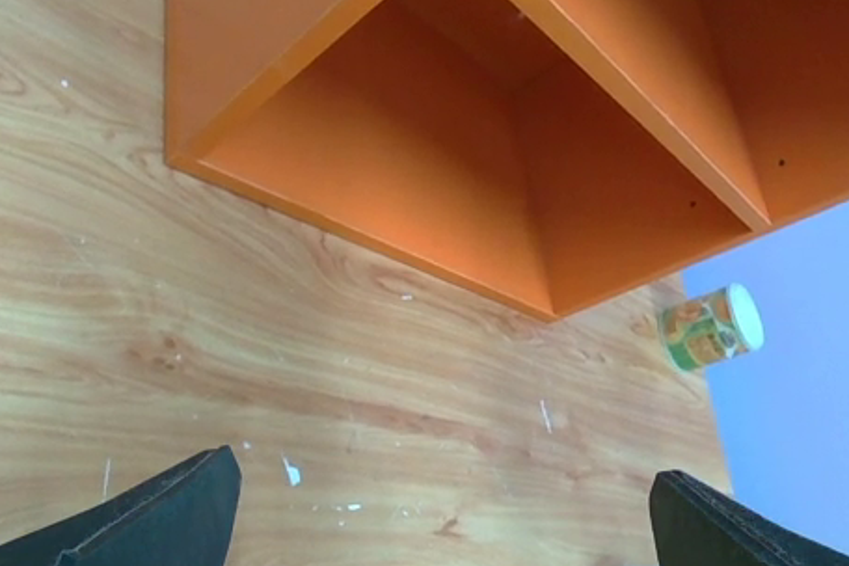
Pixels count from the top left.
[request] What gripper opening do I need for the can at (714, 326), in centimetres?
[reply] That'd be about 7.4 cm.
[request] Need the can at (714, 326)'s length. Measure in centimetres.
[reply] About 10.6 cm, I think.
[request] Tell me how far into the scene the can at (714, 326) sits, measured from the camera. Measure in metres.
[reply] Roughly 0.765 m from the viewpoint.
